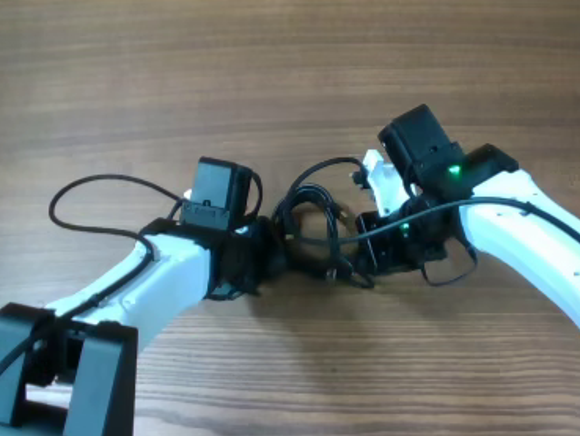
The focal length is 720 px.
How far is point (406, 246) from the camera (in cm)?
75.6
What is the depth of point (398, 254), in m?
0.77
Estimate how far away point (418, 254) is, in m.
0.77
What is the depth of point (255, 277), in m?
0.83
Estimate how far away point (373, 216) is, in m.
0.78
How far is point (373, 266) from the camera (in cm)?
75.9
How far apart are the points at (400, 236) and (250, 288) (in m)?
0.20
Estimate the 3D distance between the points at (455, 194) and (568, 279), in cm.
13.8
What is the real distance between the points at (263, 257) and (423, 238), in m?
0.20
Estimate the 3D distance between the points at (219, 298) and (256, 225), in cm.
9.7
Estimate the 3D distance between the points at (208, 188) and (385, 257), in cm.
19.8
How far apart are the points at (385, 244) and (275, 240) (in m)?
0.14
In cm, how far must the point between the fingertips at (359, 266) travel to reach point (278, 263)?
10.1
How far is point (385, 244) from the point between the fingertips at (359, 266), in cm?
10.3
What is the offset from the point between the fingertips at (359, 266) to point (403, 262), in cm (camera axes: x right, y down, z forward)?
4.6, -0.5, -9.3
